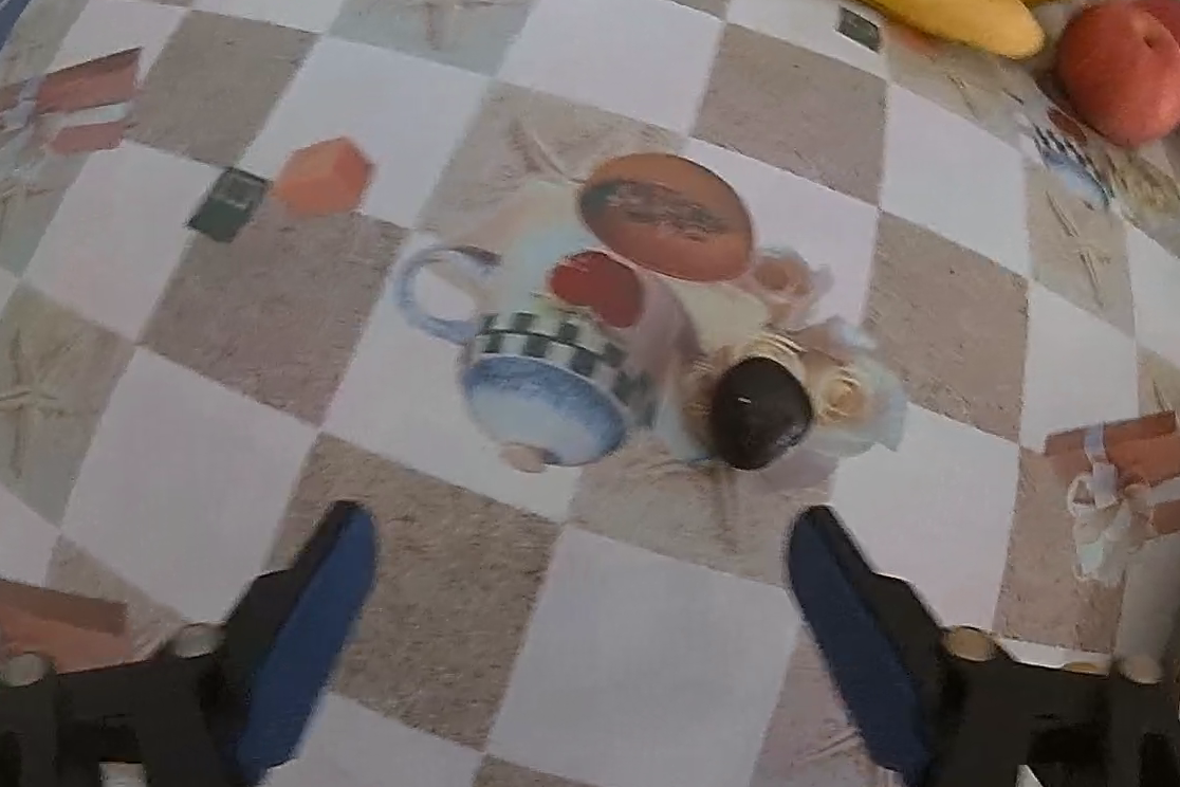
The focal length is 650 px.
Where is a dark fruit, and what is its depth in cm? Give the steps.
Location: (761, 407)
Edges: (715, 453), (793, 376)
Size in pixels = √((793 − 715)² + (453 − 376)²) = 110 px
Physical size ≈ 2.7 cm
Depth = focal length × physical size ÷ size in pixels = 650 × 2.7 ÷ 110 = 16.0 cm
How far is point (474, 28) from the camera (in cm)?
20.5
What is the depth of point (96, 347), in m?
0.156
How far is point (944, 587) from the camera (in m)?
0.153
